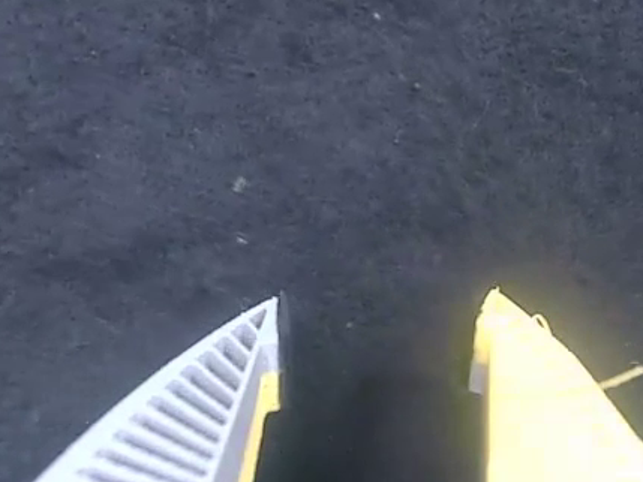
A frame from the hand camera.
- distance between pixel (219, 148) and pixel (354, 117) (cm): 3.0
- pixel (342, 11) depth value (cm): 14.7
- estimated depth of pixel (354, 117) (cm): 14.8
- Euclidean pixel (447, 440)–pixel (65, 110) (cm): 10.6
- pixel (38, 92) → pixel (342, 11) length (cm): 6.4
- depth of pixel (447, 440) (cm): 15.3
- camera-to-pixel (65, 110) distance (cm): 13.4
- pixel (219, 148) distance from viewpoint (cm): 14.0
